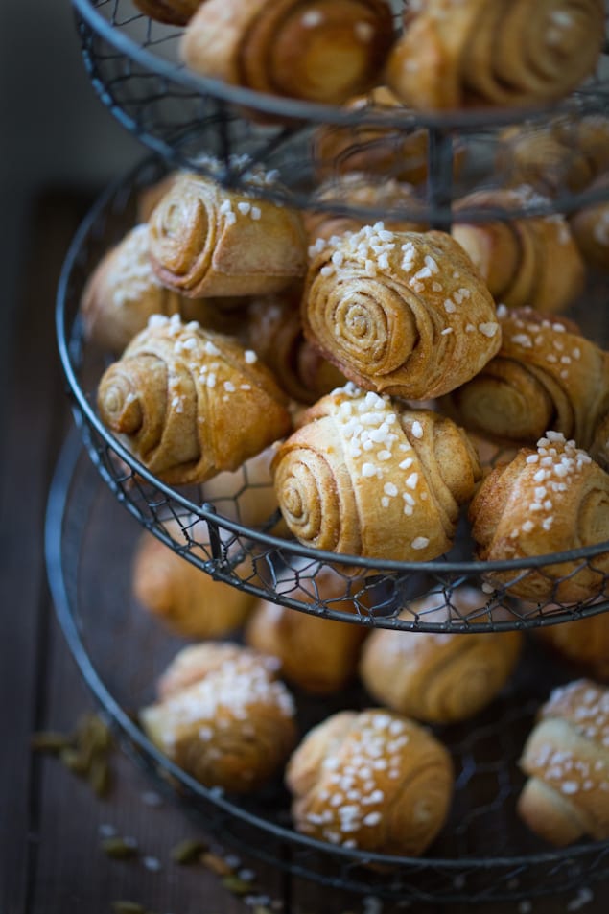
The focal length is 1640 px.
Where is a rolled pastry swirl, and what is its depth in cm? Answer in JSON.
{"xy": [375, 477], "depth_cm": 57.9}
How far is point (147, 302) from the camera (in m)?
0.666
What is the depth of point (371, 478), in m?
0.579
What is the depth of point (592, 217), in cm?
73.3
